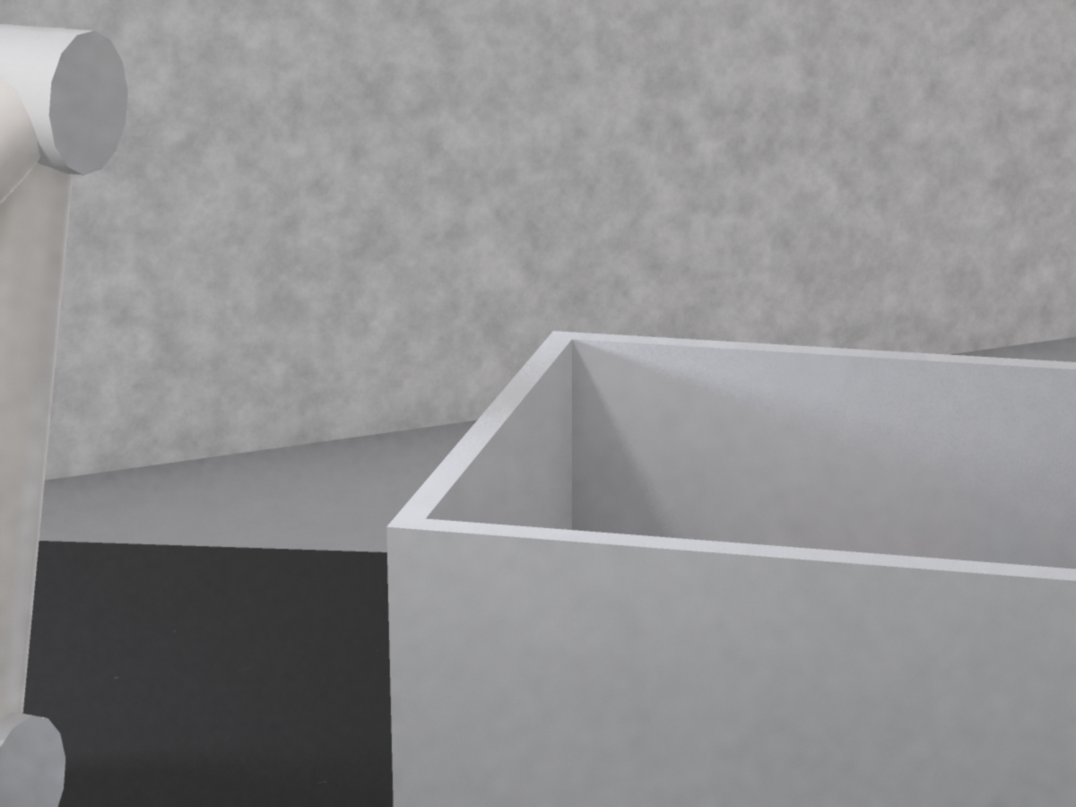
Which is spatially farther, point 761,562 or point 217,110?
point 217,110

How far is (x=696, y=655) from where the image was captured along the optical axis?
103.7 cm

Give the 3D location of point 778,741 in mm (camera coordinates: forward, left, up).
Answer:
(1039, -97, -136)

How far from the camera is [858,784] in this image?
3.401ft

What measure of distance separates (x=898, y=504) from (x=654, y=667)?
0.297 meters

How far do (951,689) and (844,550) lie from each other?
0.990ft

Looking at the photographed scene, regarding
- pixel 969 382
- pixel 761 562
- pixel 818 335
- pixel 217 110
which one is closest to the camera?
pixel 761 562

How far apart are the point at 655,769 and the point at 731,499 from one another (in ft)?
0.946

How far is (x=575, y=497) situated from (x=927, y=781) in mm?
355

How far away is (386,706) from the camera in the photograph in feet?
4.654

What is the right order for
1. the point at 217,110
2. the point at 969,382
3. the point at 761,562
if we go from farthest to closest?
the point at 217,110, the point at 969,382, the point at 761,562

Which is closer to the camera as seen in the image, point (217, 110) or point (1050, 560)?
point (1050, 560)

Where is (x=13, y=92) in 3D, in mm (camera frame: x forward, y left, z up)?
(1020, 207, 123)

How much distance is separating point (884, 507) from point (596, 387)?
15.8 centimetres

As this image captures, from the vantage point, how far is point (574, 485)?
4.393 ft

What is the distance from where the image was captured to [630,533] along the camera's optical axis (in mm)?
1339

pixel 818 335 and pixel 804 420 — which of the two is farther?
pixel 818 335

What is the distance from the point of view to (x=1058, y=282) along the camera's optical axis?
543.5 centimetres

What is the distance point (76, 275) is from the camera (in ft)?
14.943

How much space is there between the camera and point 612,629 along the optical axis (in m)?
1.042

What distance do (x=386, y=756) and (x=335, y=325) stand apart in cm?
345.5

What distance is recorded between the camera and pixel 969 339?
5.381 metres

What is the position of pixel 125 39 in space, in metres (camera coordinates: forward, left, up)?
(4.475, 0.713, 0.631)
